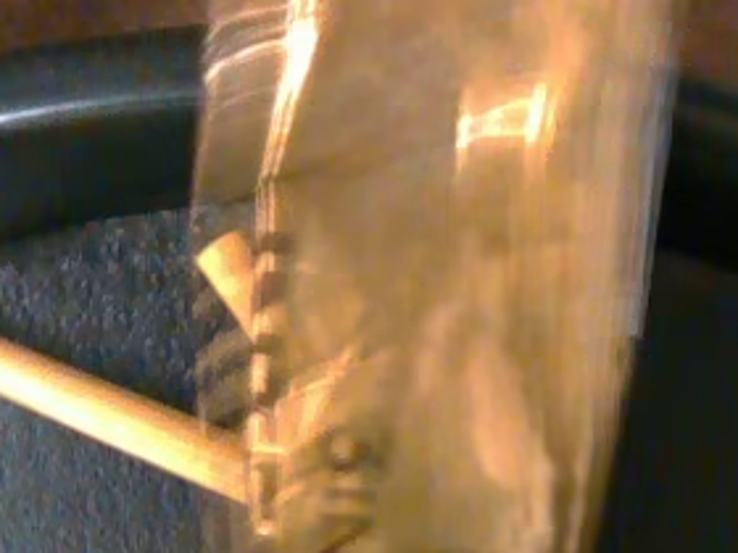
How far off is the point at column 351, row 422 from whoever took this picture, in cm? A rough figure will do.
9 cm
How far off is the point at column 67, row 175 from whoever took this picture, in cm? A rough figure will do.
11 cm
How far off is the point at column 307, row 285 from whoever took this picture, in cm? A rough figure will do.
9 cm
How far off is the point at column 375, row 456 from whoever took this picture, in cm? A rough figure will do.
9 cm
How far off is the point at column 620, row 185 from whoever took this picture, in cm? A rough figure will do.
10 cm
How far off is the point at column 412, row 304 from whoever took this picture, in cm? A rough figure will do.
9 cm
